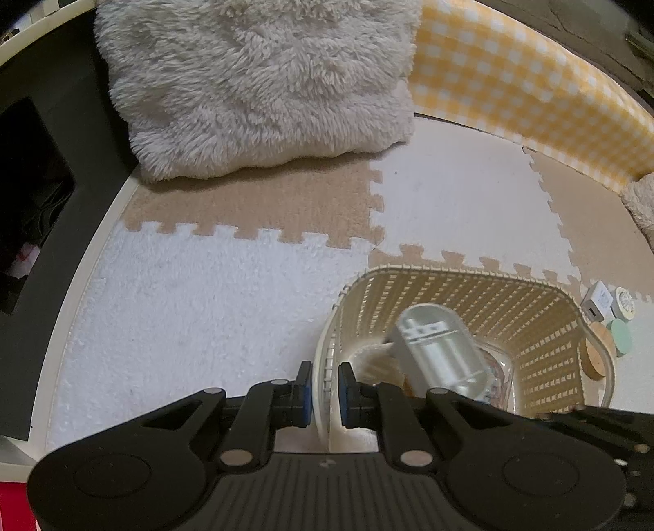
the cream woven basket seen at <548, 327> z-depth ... 7.9 inches
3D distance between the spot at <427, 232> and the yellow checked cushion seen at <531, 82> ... 13.2 inches
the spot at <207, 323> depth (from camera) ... 9.9 inches
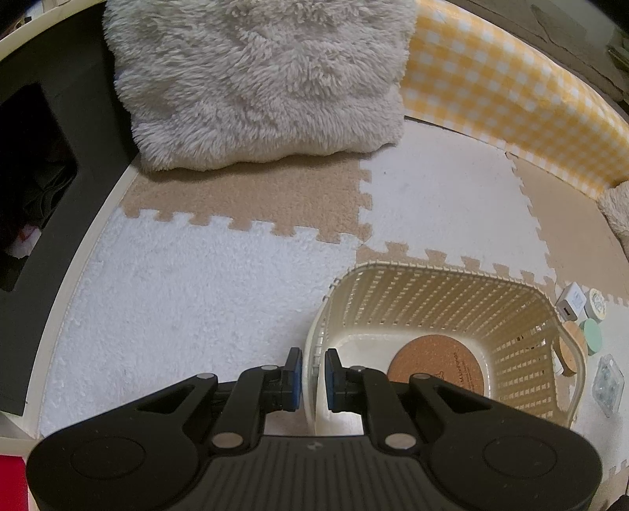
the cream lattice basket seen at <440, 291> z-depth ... 7.9 inches
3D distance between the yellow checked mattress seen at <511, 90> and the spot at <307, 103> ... 13.9 inches
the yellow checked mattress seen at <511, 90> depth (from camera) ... 12.3 inches
